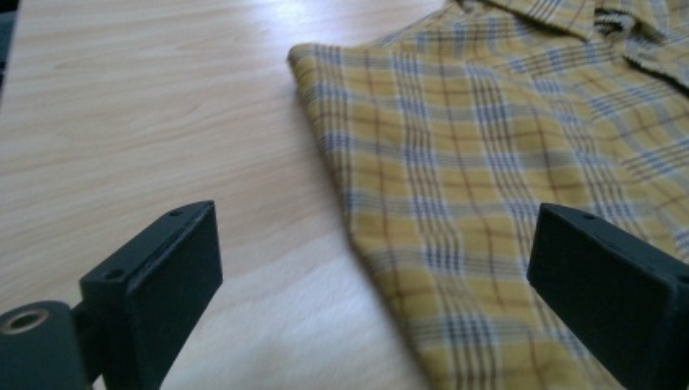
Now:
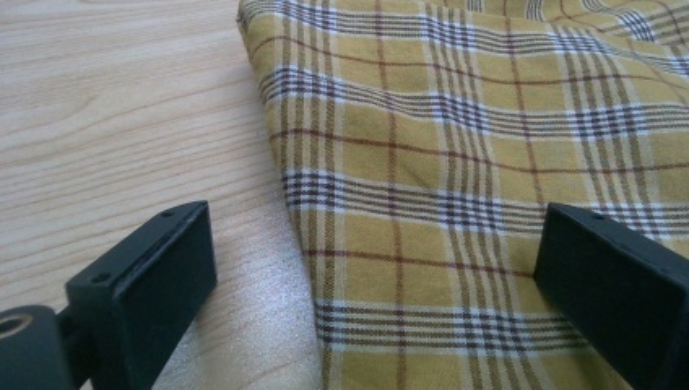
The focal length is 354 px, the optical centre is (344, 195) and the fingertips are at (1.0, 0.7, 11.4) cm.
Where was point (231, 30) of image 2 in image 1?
[281, 65]
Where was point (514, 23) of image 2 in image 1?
[444, 61]
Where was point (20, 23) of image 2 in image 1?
[142, 62]
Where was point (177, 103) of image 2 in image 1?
[251, 107]
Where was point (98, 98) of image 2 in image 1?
[201, 105]
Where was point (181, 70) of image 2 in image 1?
[250, 89]
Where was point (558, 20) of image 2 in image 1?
[471, 60]
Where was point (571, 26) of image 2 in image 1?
[477, 64]
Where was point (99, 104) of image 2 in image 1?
[203, 108]
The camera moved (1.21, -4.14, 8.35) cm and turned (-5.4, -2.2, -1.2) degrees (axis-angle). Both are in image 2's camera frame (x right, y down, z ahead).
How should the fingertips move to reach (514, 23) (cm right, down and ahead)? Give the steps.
Match in image 1: (444, 61)
Lens distortion: small
Corrected for the turn = (444, 61) rotated by (5.4, 2.2, 1.2) degrees = (467, 22)
Shift in x = 467 - 514 = -47 px
Pixels from centre = 467 - 344 = 123 px
Depth = (focal length · move right - pixels from centre · move ahead) / shift = (354 · 1.21 - 123 · 8.35) / (-47) = (428.34 - 1027.05) / (-47) = -598.71 / (-47) = 12.7 cm
Right of the camera = (x - centre x) · depth / focal length = (514 - 344) · 12.7 / 354 = 6.1 cm
Down from the camera = (y - centre y) · depth / focal length = (23 - 195) · 12.7 / 354 = -6.2 cm
Offset = (right, down, depth) - fingertips = (6.1, -6.2, 12.7) - (1.0, 0.7, 11.4) = (5.1, -6.9, 1.3) cm
Between the fingers? no
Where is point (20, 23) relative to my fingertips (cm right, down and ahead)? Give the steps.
Match in image 1: (142, 62)
Lens distortion: small
Corrected for the turn = (142, 62) rotated by (5.4, 2.2, 1.2) degrees = (155, 22)
Shift in x = 155 - 20 = 135 px
Pixels from centre = 155 - 344 = -189 px
Depth = (focal length · move right - pixels from centre · move ahead) / shift = (354 · 1.21 - (-189) · 8.35) / 135 = (428.34 - (-1578.15)) / 135 = 2006.49 / 135 = 14.9 cm
Right of the camera = (x - centre x) · depth / focal length = (20 - 344) · 14.9 / 354 = -13.6 cm
Down from the camera = (y - centre y) · depth / focal length = (23 - 195) · 14.9 / 354 = -7.2 cm
Offset = (right, down, depth) - fingertips = (-13.6, -7.2, 14.9) - (1.0, 0.7, 11.4) = (-14.6, -7.9, 3.5) cm
Between the fingers? no
